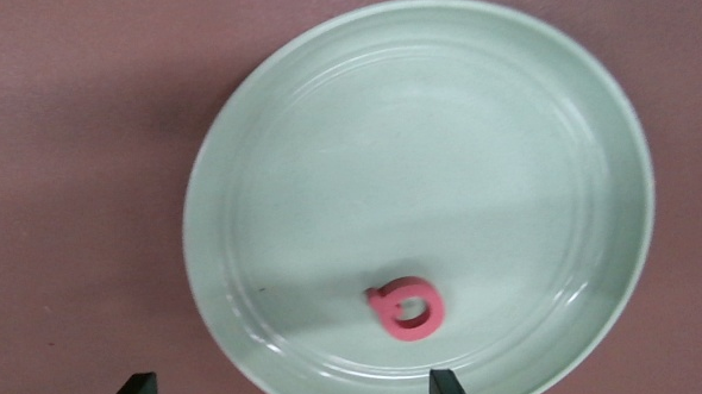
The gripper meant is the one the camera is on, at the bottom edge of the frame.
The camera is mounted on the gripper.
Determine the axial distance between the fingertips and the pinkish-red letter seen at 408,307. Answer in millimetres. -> Around 64 millimetres.
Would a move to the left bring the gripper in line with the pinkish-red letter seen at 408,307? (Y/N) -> N.
